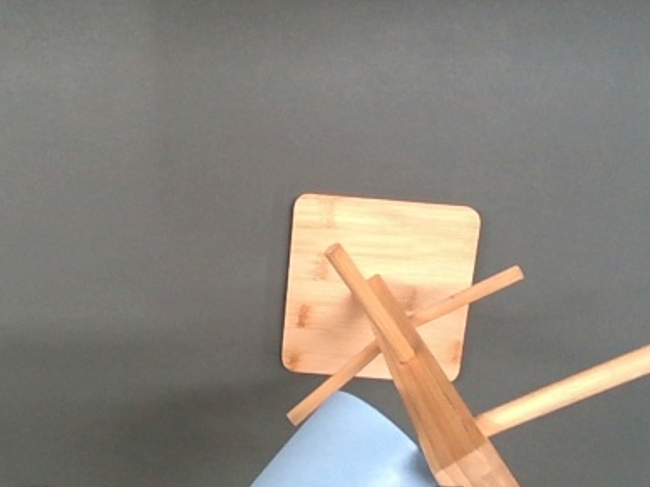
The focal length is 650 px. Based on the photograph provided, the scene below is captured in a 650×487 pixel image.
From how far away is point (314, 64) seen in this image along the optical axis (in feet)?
1.823

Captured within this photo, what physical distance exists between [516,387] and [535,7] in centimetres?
33.1

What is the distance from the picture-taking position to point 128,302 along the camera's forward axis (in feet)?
1.882

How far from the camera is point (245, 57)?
552 millimetres

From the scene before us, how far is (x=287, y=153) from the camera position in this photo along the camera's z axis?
56.4cm

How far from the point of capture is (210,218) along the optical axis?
568 millimetres

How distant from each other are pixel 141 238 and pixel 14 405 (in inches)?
8.04

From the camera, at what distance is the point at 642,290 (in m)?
0.600

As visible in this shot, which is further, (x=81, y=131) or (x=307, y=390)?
(x=307, y=390)

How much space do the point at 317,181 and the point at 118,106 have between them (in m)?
0.183

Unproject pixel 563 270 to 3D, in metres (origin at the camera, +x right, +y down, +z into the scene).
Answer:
(0.211, 0.025, 0.593)

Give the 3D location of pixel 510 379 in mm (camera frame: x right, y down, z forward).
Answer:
(169, 126, 605)

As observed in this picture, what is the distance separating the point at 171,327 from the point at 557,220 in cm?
35.5

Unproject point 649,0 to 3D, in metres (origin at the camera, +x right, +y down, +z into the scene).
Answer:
(0.265, -0.199, 0.566)

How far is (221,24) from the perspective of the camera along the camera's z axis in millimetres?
547

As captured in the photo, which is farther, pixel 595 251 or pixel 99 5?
pixel 595 251

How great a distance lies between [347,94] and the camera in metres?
0.561

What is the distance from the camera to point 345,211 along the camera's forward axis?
1.842 ft

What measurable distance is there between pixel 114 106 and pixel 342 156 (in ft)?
0.657

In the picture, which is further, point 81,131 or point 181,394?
point 181,394

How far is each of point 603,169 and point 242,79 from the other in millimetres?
321
